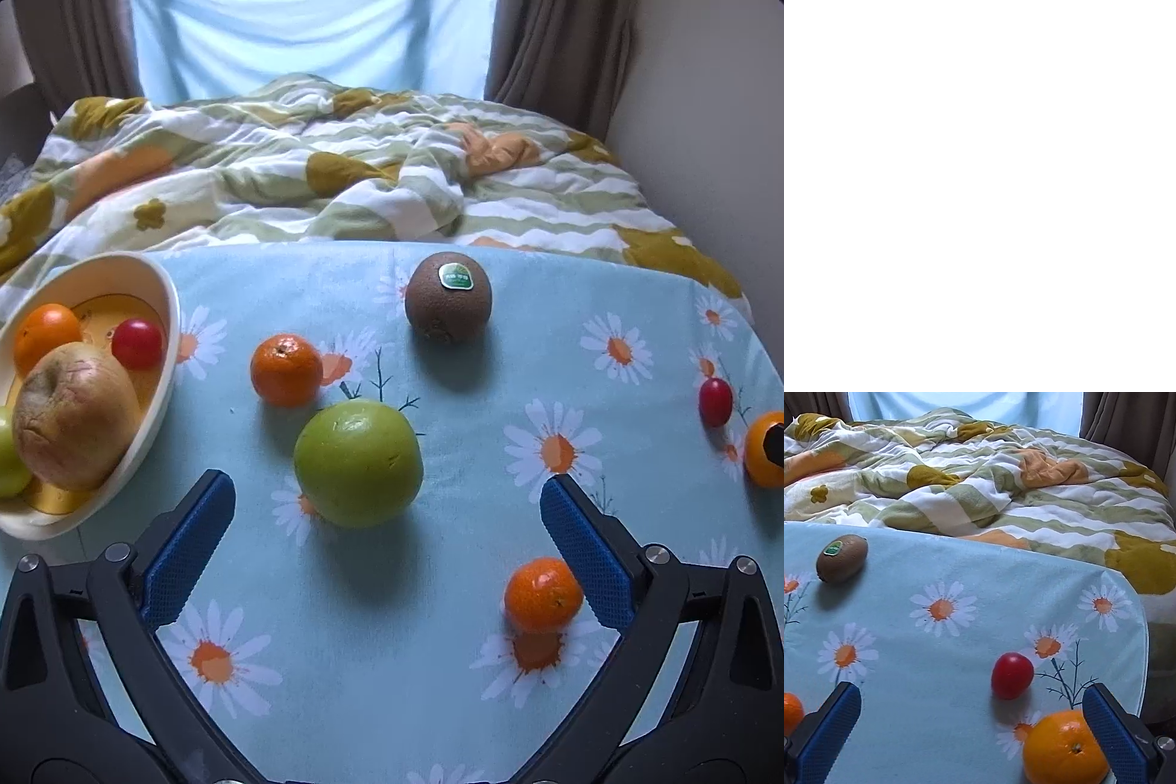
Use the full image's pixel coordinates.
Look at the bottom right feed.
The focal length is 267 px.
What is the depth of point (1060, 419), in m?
1.055
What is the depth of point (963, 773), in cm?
16.4
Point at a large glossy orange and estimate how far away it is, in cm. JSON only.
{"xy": [1066, 753], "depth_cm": 12.6}
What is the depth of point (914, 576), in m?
0.264
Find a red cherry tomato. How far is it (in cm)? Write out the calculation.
Location: (1012, 675)
Endpoints: (999, 700), (1022, 655)
Size in the image = √((1022 − 999)² + (700 − 655)²) = 51 px
Physical size ≈ 3.7 cm
Distance from the camera = focal length × physical size / size in the image = 267 × 3.7 / 51 = 19.4 cm
